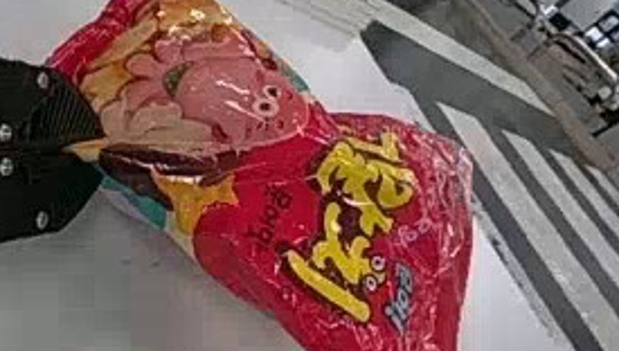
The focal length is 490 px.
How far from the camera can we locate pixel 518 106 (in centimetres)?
508.4

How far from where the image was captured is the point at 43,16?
0.278 meters

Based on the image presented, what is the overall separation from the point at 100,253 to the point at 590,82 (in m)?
9.504

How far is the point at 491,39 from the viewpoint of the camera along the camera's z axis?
6.829 meters

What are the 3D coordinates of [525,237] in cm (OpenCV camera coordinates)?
(118.8, 33.9, 288.2)

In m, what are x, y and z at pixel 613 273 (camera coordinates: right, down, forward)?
(2.011, 0.647, 3.532)

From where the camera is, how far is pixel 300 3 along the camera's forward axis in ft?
1.860

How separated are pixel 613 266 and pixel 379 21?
93.92 inches

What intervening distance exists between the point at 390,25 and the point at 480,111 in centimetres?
99.1

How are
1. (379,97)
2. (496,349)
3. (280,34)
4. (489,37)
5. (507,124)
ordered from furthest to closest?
(489,37)
(507,124)
(379,97)
(280,34)
(496,349)

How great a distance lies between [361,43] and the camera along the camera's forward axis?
63.9 cm

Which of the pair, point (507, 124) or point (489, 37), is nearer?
point (507, 124)

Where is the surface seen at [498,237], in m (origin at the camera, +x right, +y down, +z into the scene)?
(0.949, 0.310, 2.622)

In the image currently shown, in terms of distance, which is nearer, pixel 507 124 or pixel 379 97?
pixel 379 97

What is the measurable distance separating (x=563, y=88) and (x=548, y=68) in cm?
45.4

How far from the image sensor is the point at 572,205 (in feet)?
13.115

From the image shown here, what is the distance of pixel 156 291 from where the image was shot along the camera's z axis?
0.234m

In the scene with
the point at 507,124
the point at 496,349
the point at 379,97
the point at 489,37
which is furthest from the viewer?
the point at 489,37

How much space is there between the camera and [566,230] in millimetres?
3476

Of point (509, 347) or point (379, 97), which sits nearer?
point (509, 347)

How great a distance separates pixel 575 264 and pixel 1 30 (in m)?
3.428

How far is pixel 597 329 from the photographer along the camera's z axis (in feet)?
8.889

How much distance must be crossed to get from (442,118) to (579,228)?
136.9cm
